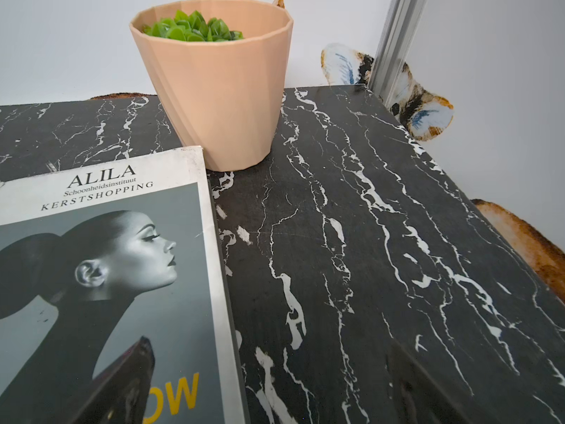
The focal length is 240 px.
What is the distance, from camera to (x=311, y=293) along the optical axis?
0.587 feet

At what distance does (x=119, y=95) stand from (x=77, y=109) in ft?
0.22

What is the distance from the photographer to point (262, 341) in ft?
0.51

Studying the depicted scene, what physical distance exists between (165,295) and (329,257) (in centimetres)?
12.5

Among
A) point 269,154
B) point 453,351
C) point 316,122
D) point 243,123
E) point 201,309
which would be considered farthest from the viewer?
point 316,122

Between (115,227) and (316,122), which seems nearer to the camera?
(115,227)

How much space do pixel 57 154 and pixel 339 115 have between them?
0.36 metres

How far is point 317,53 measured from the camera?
398mm

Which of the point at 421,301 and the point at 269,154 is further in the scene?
the point at 269,154

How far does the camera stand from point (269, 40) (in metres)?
0.17

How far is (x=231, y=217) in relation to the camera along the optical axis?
221mm

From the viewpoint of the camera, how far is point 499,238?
0.22 m

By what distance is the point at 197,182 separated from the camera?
198 millimetres

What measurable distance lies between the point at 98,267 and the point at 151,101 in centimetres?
30.0

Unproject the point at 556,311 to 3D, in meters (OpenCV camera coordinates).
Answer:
(0.203, 0.069, 0.182)

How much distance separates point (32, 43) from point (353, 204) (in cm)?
48.7

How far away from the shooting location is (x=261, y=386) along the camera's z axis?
5.57 inches

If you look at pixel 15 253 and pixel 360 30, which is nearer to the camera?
pixel 15 253

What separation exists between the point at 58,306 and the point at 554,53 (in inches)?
16.85

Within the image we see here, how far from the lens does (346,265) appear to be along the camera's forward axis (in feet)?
0.64

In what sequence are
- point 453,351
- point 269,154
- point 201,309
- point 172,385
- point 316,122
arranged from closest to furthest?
point 172,385
point 201,309
point 453,351
point 269,154
point 316,122

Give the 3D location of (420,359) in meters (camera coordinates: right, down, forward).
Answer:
(0.044, 0.044, 0.077)

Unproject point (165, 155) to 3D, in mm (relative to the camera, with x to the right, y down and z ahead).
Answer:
(-108, -48, 216)
